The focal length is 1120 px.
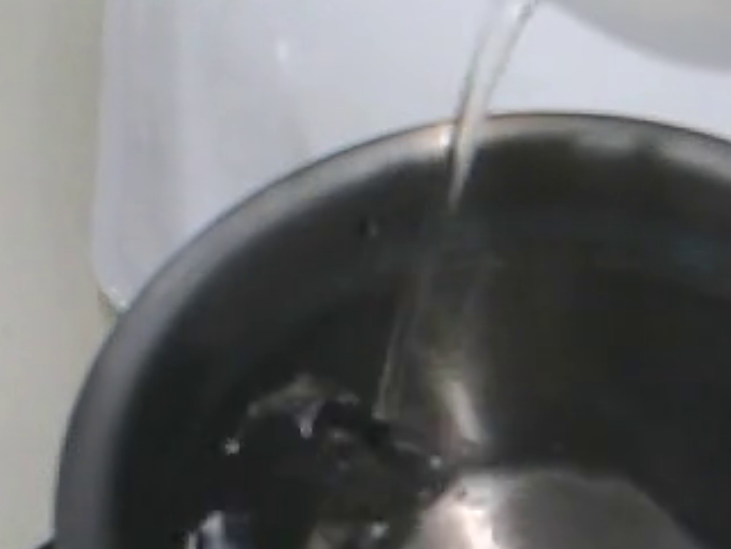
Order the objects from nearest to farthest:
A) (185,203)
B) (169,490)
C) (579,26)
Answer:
(169,490) → (185,203) → (579,26)

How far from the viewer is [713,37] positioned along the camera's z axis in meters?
0.313

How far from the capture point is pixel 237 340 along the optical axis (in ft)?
0.340

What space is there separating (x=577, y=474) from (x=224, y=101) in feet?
0.689

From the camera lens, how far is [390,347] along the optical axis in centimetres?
11.5

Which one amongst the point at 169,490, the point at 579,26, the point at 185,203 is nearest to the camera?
the point at 169,490

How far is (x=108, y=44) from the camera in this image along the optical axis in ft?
1.024

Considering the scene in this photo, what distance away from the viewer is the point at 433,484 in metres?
0.117

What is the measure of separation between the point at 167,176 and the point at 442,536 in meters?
0.186

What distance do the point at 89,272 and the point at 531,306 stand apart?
0.170 meters

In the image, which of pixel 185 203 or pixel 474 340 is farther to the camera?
pixel 185 203

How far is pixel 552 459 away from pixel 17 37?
0.869 feet

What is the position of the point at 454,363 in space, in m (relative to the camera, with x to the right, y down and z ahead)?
(0.009, 0.009, 0.117)

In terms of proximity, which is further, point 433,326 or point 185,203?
point 185,203

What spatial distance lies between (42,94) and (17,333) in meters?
0.089

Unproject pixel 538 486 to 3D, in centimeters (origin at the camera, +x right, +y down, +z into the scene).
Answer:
(1.8, 2.2, 11.7)

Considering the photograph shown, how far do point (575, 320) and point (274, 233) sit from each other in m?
0.033

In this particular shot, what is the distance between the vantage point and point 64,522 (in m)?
0.086

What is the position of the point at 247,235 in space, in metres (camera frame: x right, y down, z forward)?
(-0.010, -0.003, 0.102)

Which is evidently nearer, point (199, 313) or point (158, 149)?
point (199, 313)

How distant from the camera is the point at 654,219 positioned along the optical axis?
0.106m

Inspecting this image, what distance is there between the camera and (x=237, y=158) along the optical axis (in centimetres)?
28.9

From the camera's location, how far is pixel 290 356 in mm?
109
